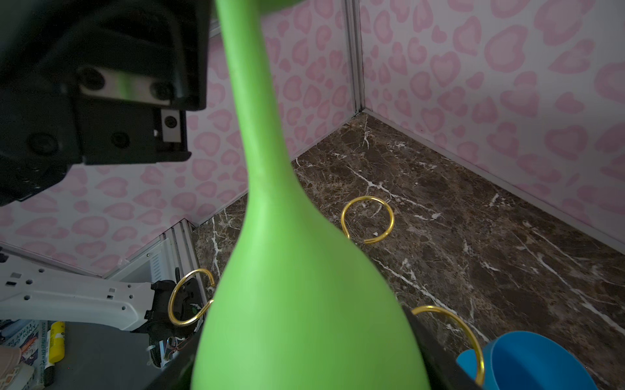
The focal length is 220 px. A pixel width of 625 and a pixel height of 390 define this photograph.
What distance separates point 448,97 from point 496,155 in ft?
0.558

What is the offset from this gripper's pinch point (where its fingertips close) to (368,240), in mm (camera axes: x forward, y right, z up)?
(414, 135, -46)

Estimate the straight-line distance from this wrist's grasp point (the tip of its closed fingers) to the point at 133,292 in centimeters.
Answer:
43.4

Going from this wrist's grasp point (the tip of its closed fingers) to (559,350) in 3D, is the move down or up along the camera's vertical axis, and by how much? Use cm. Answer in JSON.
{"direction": "down", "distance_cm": 9.9}

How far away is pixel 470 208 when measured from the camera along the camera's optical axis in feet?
1.629

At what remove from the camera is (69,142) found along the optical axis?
8.8 cm

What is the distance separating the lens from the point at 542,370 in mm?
253

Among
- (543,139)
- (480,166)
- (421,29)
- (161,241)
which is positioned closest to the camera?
(543,139)

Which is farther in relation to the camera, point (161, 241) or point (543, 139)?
point (161, 241)

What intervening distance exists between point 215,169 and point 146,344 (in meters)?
0.450

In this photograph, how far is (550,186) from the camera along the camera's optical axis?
45.5 cm

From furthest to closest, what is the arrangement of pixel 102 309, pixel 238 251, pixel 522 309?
pixel 522 309 > pixel 102 309 > pixel 238 251

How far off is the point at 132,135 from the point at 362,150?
0.639m

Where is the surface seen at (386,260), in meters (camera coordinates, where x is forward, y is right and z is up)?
(0.481, 0.167, -0.132)

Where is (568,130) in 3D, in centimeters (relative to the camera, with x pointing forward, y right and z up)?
(38.6, 45.7, 11.0)

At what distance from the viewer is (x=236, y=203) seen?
2.296 ft

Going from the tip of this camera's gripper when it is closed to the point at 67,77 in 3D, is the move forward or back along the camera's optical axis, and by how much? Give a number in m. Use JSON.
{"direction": "back", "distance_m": 0.019}

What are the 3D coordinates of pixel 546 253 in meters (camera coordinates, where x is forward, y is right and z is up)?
(0.412, 0.445, -0.101)

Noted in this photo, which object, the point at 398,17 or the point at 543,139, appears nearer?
the point at 543,139

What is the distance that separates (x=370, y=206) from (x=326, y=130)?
0.389 m

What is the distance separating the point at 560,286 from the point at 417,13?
0.580m

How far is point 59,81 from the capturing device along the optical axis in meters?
0.074

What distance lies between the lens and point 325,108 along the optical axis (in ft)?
2.577

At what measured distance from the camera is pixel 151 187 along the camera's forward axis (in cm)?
61.4

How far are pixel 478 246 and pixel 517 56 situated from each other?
33.9 cm

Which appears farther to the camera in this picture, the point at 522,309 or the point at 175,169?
the point at 175,169

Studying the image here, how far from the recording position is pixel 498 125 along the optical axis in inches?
18.81
